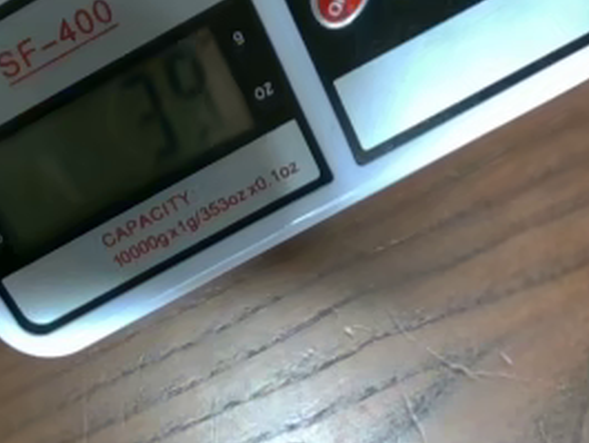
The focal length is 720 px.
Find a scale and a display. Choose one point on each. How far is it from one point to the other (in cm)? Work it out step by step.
Scale: pixel (134, 85), depth ≈ 13.2 cm
Display: pixel (90, 156), depth ≈ 13.5 cm
Gap in the image plane ≈ 1.5 cm
Depth gap = 13.5 − 13.2 = 0.3 cm
Total distance = √(gap in the image plane² + depth gap²) = √(1.5² + 0.3²) = 1.5 cm
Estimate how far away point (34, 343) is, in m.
0.15
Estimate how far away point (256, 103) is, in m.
0.14
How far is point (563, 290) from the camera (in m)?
0.16
